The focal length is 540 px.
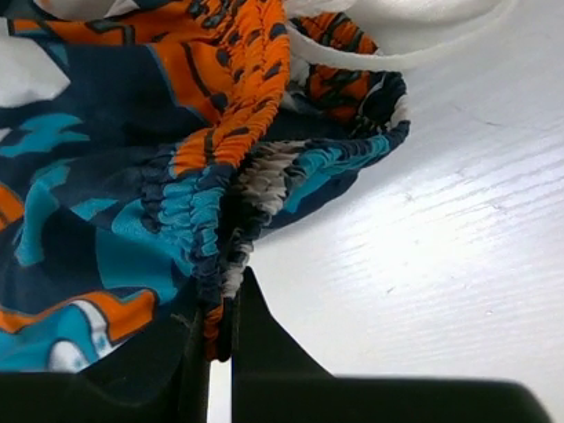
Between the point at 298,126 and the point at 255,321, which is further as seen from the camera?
the point at 298,126

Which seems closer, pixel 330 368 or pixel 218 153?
pixel 218 153

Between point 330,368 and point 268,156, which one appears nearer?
point 268,156

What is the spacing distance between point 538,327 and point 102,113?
0.174m

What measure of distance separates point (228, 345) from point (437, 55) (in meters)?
0.115

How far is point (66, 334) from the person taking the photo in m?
0.180

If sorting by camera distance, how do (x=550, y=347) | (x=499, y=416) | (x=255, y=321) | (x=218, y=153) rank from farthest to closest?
(x=550, y=347)
(x=218, y=153)
(x=255, y=321)
(x=499, y=416)

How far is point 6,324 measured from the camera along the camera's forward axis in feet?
0.615

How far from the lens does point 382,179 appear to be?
19.9cm

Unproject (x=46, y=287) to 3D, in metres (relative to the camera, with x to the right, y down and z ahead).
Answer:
(-0.079, 0.026, 0.177)

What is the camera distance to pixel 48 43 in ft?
0.561

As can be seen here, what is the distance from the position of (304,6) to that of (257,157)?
53 mm

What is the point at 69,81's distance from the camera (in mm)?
169

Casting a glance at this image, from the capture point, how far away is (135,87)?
0.560 ft

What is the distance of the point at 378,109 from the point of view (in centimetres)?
17.1

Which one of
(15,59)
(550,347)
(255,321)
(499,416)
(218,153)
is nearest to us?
(499,416)

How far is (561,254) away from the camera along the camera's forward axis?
0.619 ft

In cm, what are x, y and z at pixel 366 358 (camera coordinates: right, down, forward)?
(3.8, 6.7, 24.9)

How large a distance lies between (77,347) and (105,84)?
88 millimetres

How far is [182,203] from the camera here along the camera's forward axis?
0.427ft

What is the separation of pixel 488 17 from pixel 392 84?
0.032 m

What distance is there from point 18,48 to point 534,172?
0.171 m

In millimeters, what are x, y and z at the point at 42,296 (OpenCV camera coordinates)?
(-82, 29, 179)
